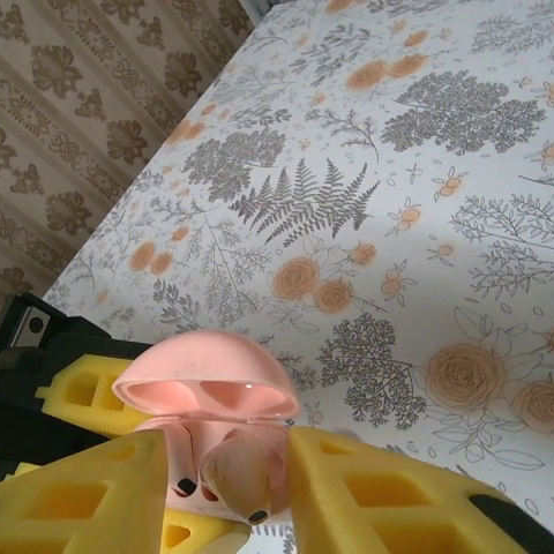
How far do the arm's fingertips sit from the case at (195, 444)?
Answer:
About 0.016 m.
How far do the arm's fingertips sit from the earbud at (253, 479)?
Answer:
About 0.008 m.
